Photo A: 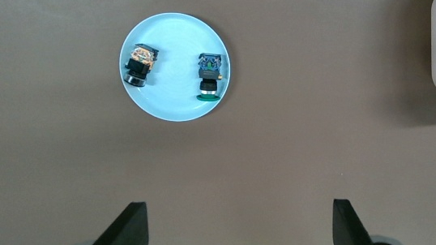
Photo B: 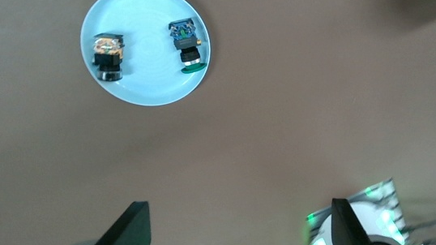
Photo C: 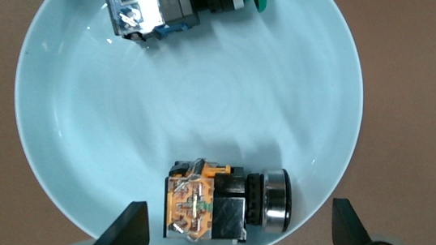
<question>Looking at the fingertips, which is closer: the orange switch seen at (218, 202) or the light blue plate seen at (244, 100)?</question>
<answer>the orange switch</answer>
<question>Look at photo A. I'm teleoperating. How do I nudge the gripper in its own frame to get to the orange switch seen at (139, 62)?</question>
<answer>left: 190 millimetres, up: 74 millimetres, forward: 354 millimetres</answer>
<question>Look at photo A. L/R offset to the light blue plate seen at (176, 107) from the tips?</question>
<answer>left: 142 millimetres</answer>
